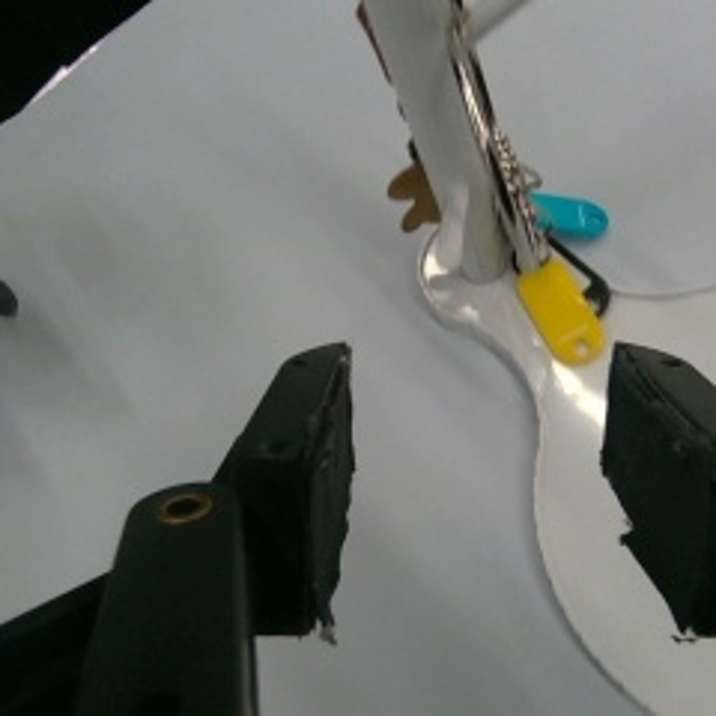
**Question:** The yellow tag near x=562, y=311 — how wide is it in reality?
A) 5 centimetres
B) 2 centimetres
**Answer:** B

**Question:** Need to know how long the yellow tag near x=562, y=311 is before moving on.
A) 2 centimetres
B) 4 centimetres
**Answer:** B

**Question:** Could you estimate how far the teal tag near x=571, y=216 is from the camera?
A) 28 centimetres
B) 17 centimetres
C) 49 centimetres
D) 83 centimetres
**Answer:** A

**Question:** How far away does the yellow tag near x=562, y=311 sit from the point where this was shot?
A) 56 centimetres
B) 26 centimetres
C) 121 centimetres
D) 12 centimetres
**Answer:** B

